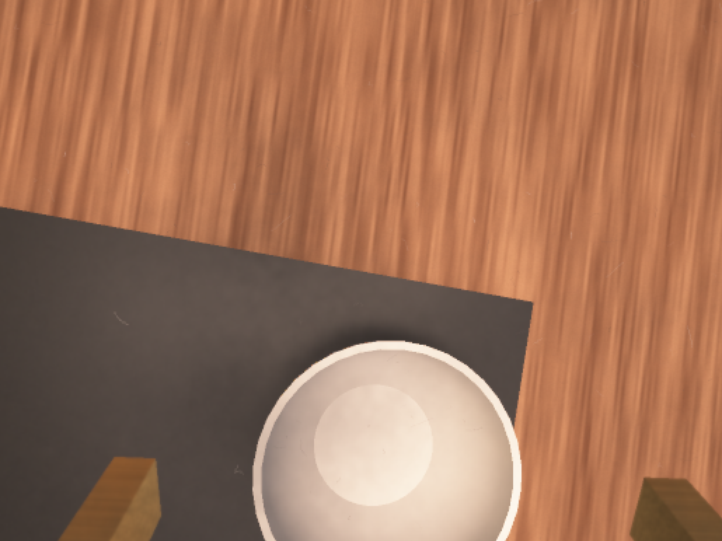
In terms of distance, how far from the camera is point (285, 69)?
23.3 centimetres

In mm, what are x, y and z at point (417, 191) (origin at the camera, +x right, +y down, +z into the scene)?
(25, -36, 238)

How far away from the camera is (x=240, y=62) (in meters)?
0.230

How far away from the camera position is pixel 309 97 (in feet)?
0.767

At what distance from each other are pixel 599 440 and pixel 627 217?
0.105 m

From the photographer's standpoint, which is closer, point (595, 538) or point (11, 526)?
point (11, 526)

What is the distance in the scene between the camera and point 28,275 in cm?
21.4

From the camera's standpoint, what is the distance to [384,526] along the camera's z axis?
0.716 ft

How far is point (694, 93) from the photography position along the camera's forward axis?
25.7 cm

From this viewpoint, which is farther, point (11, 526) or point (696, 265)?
point (696, 265)

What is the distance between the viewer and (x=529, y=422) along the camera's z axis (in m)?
0.240

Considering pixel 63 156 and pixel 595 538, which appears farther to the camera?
pixel 595 538

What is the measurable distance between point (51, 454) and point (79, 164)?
12.5cm

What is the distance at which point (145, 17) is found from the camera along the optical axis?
0.226 metres

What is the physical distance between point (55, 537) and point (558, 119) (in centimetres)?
29.1

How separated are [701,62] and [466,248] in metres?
0.148

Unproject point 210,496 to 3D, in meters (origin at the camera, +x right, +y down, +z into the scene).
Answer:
(-0.065, 0.098, 0.220)
